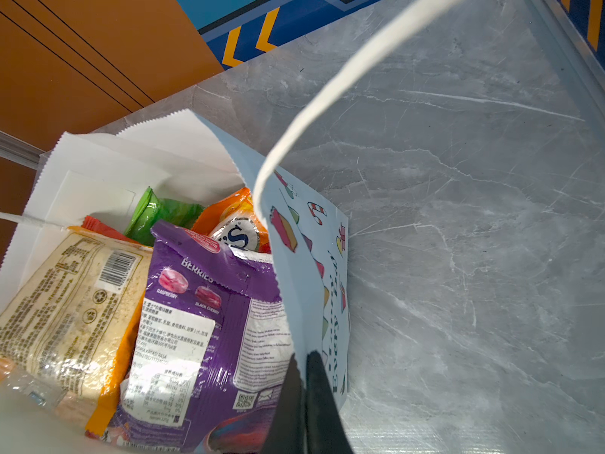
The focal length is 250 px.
(1) Pixel (271,372) vs pixel (307,425): how much deeper into the scene is the first? Use a full sentence.
Solution: Seen from the camera, pixel (271,372) lies further off than pixel (307,425) by about 3in.
(2) Does pixel (506,404) sit beyond the 8in mark from the camera?
Solution: Yes
(3) what depth is pixel (168,413) at
Use a full sentence.
Solution: In this image, the depth of pixel (168,413) is roughly 6in.
(4) how far away is pixel (577,382) from the camera in this shot
Use a full sentence.
Solution: Pixel (577,382) lies at roughly 10in from the camera.
(5) At what distance from the camera does pixel (570,161) appear? Use a full sentence.
Solution: In this image, the depth of pixel (570,161) is roughly 12in.
(6) Distance between pixel (307,425) and pixel (577,382) please
Use a full sentence.
Solution: In the real scene, pixel (307,425) and pixel (577,382) are separated by 14in, point to point.
(7) How far from the camera would you say pixel (424,422) is? Use a full sentence.
Solution: Seen from the camera, pixel (424,422) lies at a depth of 11in.
